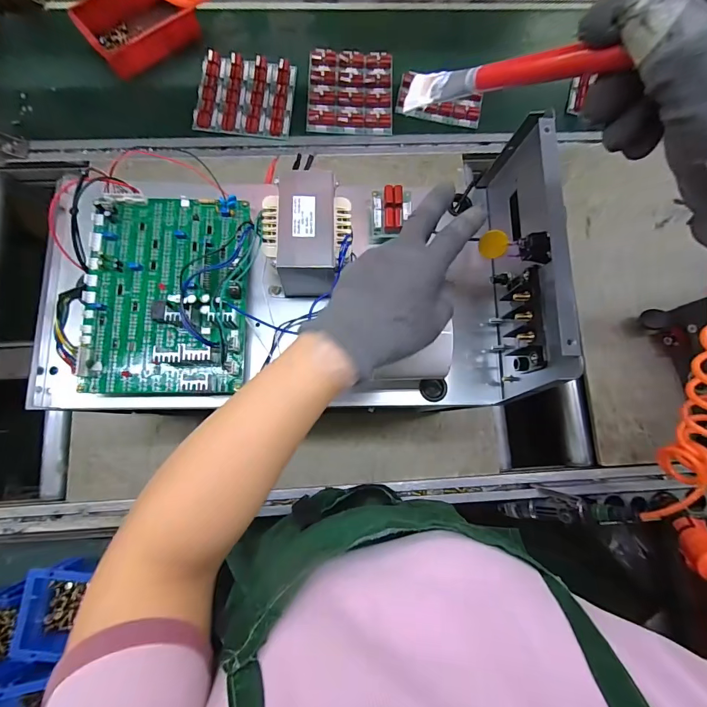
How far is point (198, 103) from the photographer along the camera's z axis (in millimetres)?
741

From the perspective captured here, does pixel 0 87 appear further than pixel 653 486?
Yes

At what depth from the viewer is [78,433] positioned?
2.062 feet

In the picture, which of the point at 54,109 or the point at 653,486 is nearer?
the point at 653,486

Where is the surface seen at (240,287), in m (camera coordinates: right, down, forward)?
(-0.119, -0.070, 0.409)

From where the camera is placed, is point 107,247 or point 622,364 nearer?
point 107,247

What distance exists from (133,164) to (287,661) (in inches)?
32.59

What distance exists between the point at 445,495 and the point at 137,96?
94.7 centimetres

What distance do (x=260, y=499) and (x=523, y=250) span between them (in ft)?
0.960

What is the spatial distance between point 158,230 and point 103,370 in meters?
0.157

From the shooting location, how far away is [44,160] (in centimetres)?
74.0

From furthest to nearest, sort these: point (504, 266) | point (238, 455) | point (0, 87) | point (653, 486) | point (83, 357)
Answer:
point (0, 87)
point (653, 486)
point (504, 266)
point (83, 357)
point (238, 455)

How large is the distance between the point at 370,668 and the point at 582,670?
0.097 meters

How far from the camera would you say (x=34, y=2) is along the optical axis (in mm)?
783

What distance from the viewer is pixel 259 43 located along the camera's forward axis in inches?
30.02

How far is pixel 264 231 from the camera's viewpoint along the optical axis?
37.0 centimetres

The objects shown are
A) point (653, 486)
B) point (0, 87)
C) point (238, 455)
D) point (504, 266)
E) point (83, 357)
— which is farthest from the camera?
point (0, 87)

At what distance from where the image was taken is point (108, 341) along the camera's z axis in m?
0.396

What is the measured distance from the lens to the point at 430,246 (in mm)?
288

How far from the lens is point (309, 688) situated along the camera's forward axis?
7.04 inches

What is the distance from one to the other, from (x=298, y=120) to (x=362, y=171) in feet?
0.540

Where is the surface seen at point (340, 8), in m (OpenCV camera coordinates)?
(-0.027, -0.714, 0.803)

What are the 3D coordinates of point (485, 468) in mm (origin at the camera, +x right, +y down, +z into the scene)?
(222, 194, 654)
